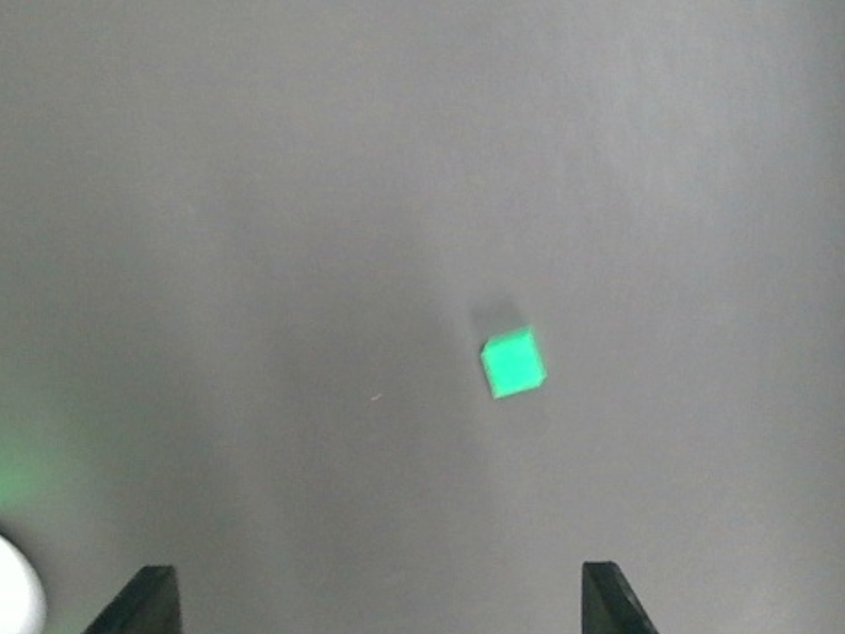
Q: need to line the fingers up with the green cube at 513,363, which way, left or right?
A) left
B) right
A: B
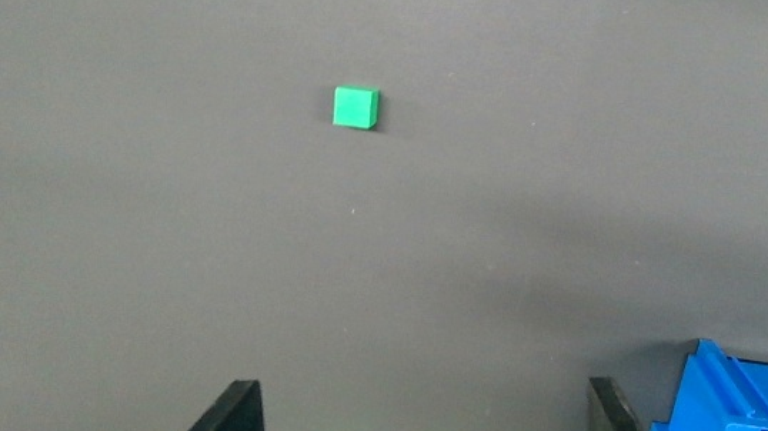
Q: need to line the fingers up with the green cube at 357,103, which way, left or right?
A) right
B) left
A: B
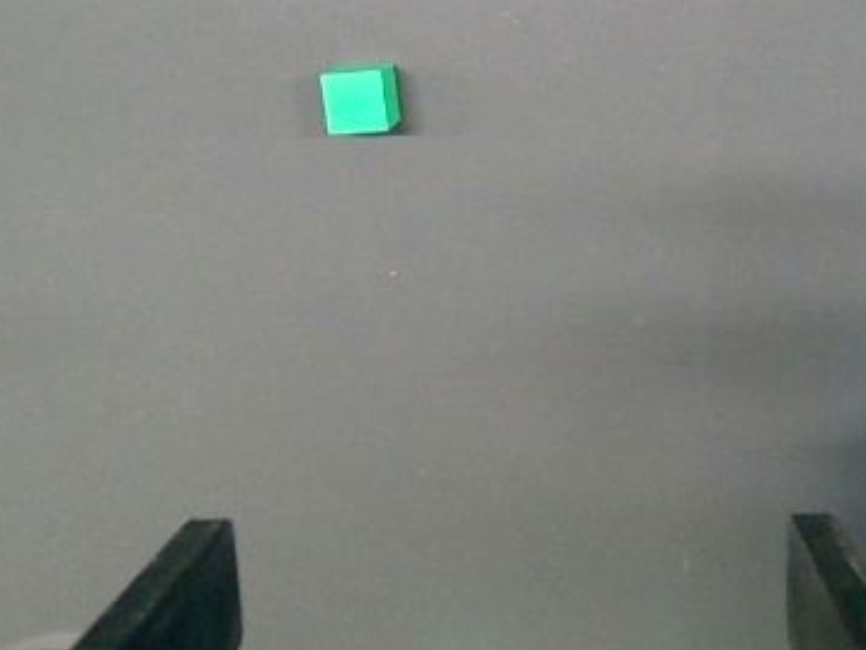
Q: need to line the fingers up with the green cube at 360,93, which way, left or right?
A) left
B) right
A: A
